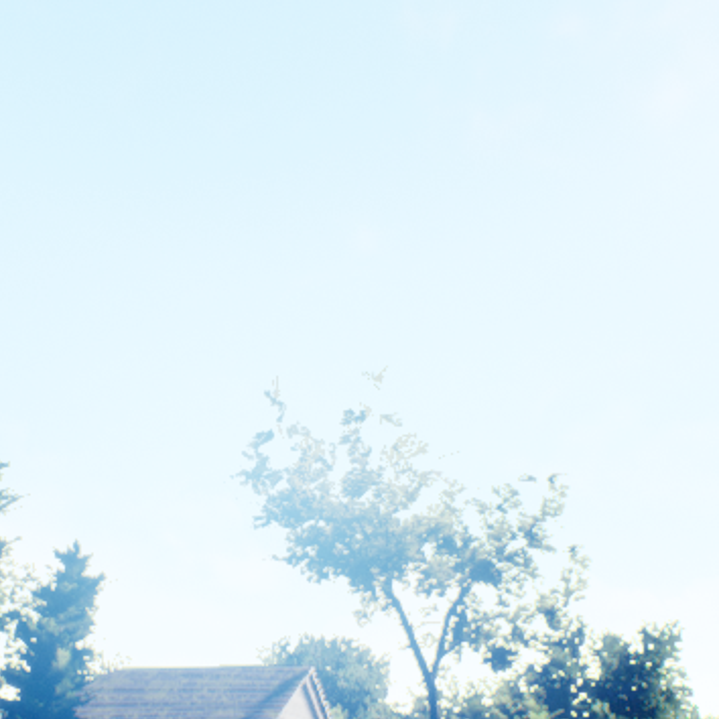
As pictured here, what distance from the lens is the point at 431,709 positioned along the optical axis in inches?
1182

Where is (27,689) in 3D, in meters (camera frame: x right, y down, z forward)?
(-13.19, 13.27, 22.31)

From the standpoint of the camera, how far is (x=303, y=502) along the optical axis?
34760 mm

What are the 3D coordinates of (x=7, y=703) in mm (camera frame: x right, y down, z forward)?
(-13796, 13629, 21771)

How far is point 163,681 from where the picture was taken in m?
38.9

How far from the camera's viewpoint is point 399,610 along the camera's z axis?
109 feet

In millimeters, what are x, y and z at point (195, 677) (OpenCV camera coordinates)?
(-10699, 21171, 38756)

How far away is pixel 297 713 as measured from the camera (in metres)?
35.9

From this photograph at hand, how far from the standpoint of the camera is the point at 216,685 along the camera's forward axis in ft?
122

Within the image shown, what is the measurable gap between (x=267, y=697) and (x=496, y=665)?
44.1 ft

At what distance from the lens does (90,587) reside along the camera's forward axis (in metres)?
25.9

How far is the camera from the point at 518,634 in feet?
108

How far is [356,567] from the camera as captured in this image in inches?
1391
